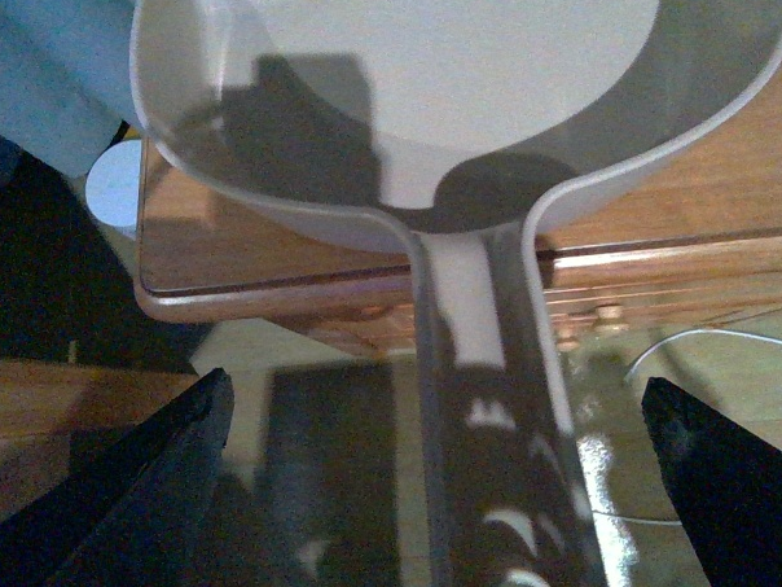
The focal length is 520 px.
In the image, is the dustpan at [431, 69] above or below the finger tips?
above
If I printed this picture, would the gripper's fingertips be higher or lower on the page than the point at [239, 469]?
higher
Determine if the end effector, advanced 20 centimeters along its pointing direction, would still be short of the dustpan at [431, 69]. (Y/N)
N
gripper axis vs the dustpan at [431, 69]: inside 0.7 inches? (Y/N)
N
